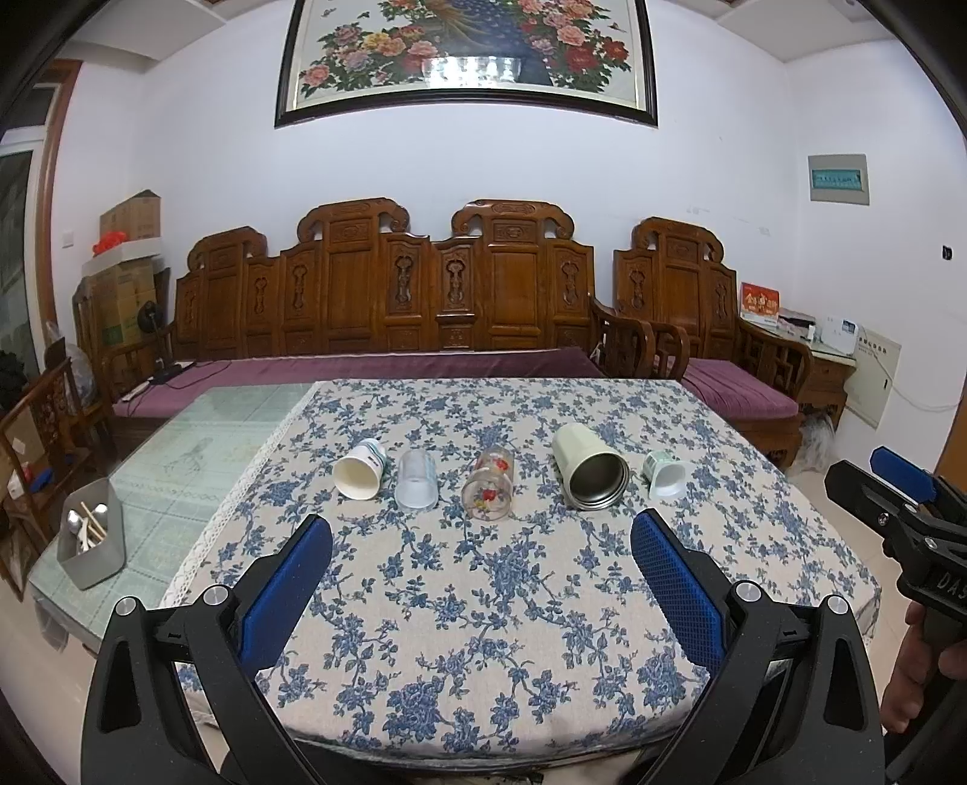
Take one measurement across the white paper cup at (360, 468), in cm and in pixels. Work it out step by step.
True size ≈ 6.7 cm
Edges: (348, 453), (378, 491)
Size in pixels = √((378 − 348)² + (491 − 453)²) = 48 px
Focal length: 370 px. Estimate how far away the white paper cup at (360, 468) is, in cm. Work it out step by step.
Depth = focal length × true size ÷ size in pixels = 370 × 6.7 ÷ 48 = 51.6 cm
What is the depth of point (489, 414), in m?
0.760
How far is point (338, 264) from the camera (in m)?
1.452
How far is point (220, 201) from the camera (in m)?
1.307
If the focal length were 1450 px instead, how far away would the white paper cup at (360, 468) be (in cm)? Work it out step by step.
Depth = focal length × true size ÷ size in pixels = 1450 × 6.7 ÷ 48 = 202.4 cm
